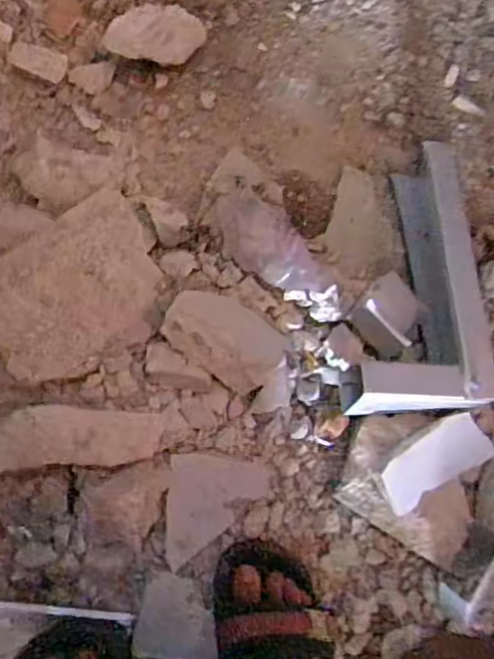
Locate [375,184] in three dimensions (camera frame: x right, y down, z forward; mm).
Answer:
(154, -175, 704)

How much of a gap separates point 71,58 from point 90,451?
452 mm

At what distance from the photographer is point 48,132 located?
0.664 metres

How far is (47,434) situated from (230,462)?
0.190 meters

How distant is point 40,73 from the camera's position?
0.665 m

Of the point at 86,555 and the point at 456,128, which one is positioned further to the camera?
the point at 456,128

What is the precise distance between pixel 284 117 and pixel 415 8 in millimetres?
224

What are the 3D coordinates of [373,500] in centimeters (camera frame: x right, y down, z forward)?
(13.0, 17.6, 62.2)

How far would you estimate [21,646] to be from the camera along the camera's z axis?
0.584 metres

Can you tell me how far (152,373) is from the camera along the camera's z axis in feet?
2.016

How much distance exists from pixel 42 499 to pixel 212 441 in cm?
17.8

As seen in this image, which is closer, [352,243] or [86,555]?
[86,555]

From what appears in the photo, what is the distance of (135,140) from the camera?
0.671m

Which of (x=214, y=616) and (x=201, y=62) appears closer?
(x=214, y=616)

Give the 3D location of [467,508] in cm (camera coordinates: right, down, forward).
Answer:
(23.0, 18.6, 63.1)

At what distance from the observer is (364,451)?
624 millimetres

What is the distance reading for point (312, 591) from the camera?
634mm

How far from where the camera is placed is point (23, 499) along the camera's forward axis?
597 mm

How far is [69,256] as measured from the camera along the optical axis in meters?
0.588

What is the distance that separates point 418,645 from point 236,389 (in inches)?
12.22

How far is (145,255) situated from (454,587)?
467mm
